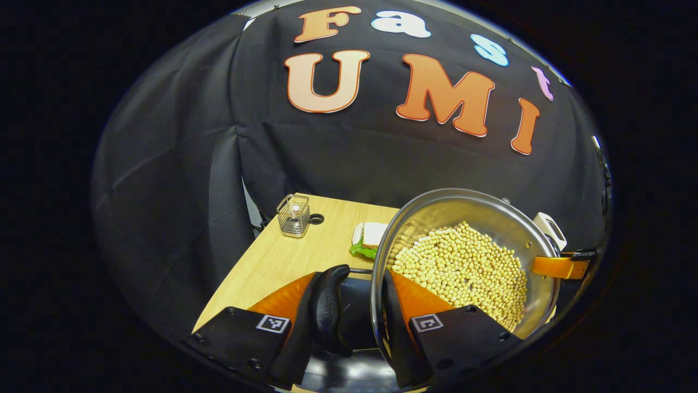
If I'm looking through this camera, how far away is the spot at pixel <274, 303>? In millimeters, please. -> Maybe 80 millimeters.
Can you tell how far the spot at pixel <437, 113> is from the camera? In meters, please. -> About 0.436 meters.
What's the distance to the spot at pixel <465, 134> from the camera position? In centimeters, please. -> 44.9 centimeters, roughly.
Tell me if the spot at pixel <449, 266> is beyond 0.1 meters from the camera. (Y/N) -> Y.
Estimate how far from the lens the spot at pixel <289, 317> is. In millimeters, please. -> The depth is 68 millimeters.
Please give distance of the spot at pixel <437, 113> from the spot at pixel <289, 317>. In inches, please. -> Roughly 24.2 inches in a straight line.
